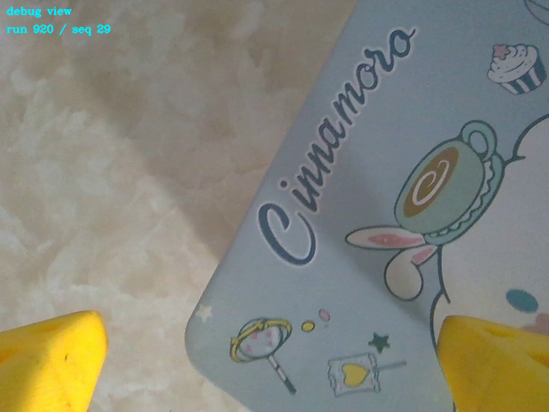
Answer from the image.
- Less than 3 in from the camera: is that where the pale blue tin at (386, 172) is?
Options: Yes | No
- No
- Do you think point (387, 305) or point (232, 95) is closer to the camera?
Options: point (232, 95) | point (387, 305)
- point (387, 305)
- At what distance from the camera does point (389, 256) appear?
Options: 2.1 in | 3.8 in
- 3.8 in
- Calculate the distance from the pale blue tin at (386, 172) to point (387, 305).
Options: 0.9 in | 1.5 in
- 1.5 in
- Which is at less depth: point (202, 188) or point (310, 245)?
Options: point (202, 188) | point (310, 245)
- point (310, 245)
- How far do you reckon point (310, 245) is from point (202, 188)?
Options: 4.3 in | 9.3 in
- 4.3 in
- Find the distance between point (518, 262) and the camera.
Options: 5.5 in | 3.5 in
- 3.5 in
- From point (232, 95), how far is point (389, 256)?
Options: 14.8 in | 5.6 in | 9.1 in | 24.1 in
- 5.6 in
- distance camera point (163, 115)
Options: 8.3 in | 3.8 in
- 8.3 in
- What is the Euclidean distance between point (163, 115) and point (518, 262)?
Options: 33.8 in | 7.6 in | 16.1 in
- 7.6 in
